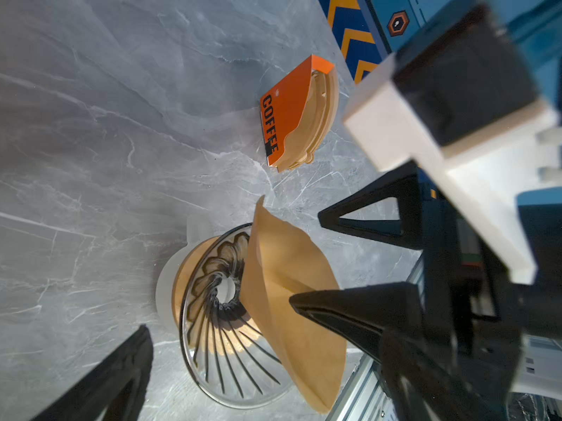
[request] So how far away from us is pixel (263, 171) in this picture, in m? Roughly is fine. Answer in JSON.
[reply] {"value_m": 0.38}
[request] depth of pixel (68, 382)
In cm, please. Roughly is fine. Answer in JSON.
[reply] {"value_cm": 21}
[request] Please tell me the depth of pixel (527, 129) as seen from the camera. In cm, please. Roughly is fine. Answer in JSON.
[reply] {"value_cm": 7}
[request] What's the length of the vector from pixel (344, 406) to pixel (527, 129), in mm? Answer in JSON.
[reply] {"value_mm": 464}
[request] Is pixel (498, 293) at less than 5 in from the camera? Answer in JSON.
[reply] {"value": true}
